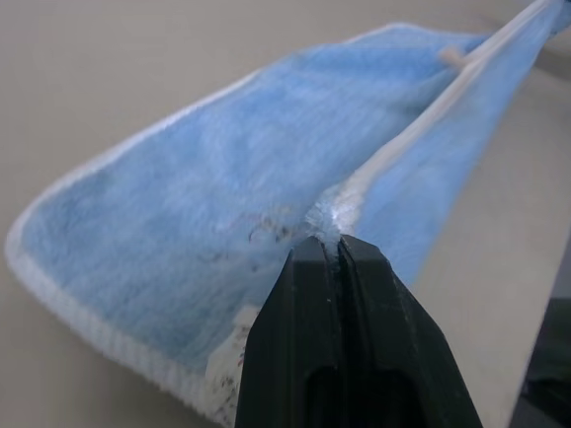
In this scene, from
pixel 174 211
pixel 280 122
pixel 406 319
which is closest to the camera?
pixel 406 319

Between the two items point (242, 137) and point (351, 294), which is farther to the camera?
point (242, 137)

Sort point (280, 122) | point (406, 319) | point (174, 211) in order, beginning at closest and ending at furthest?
point (406, 319), point (174, 211), point (280, 122)

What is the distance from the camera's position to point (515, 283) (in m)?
0.214

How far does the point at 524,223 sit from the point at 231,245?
0.665 feet

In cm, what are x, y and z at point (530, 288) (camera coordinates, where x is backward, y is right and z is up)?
(-21.6, 13.9, -4.2)

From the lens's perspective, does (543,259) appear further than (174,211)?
Yes

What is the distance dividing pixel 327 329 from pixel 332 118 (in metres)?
0.180

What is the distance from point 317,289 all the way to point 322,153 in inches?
5.58

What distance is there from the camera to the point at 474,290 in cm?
20.2

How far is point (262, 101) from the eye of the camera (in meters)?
0.232

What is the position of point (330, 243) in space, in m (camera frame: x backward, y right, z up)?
(-0.092, 0.011, -0.007)

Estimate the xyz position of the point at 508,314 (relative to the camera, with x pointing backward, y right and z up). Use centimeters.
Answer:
(-19.9, 11.6, -5.3)

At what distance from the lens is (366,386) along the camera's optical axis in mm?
60

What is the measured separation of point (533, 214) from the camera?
26.1cm

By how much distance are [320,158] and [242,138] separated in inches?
1.68

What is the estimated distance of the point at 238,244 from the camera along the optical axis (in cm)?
15.6

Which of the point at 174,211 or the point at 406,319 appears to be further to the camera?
the point at 174,211

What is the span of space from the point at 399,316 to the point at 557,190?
294 mm

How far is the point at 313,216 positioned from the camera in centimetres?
9.7

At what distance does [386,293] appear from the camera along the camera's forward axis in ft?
0.226

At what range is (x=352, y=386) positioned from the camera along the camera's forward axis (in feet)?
0.212

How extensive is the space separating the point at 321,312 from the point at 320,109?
7.23 inches
